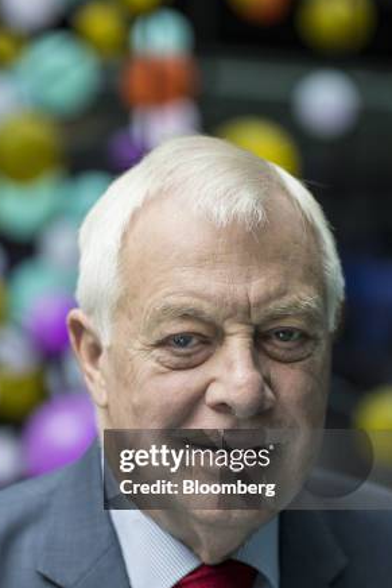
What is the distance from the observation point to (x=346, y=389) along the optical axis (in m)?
4.42

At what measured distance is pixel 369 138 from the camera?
5.81m

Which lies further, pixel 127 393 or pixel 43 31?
pixel 43 31

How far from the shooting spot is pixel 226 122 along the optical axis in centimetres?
577

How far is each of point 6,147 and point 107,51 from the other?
2.55ft

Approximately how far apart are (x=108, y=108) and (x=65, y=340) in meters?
1.77

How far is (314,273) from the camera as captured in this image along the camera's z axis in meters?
1.11

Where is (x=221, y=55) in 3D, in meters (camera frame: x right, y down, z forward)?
(0.13, -1.20, 5.70)

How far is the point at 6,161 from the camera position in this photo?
3.22 meters

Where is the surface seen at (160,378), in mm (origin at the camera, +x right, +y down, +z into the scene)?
(-33, 81, 1066)

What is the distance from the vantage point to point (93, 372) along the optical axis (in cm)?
119

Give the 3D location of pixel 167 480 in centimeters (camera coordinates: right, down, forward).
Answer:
(-3, 18, 107)

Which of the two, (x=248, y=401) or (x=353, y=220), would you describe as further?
(x=353, y=220)

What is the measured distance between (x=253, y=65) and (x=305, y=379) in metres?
4.84

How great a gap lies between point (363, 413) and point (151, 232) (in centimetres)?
284

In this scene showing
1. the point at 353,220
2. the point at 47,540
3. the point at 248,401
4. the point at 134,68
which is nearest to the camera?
the point at 248,401

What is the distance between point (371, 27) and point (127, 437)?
458 cm

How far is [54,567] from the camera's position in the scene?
3.87 feet

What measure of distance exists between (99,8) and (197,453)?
9.84 feet

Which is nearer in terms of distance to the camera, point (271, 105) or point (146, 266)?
point (146, 266)

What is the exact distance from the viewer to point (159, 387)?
106 centimetres

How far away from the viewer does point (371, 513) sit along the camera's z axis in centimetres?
128

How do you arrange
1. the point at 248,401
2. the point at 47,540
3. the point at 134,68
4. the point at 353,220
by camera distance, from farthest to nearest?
the point at 353,220 → the point at 134,68 → the point at 47,540 → the point at 248,401
